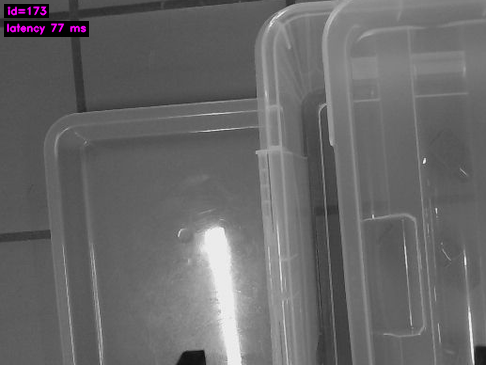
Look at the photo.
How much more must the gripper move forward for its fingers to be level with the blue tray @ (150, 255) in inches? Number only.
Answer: 12.6
